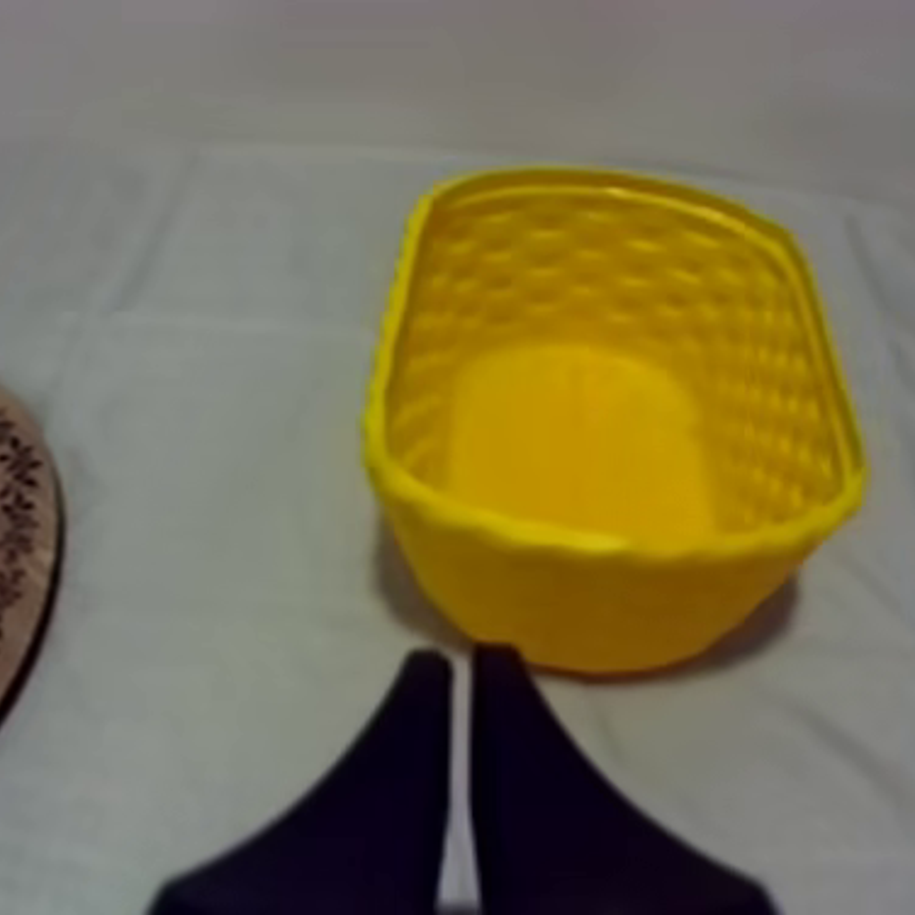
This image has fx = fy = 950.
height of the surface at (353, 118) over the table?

1.6 centimetres.

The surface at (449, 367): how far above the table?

1.8 centimetres.

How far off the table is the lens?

34.5 centimetres.

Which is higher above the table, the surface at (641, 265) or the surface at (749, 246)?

The surface at (749, 246).

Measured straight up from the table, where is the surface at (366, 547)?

0.0 centimetres.

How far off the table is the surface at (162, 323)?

0.0 centimetres.

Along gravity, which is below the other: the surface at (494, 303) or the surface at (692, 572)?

The surface at (494, 303).

